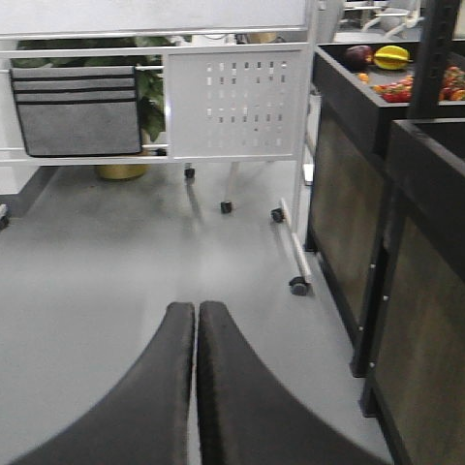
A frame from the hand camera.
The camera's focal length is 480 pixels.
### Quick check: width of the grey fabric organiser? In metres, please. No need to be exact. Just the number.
0.4

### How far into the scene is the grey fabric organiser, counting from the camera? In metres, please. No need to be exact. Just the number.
1.6

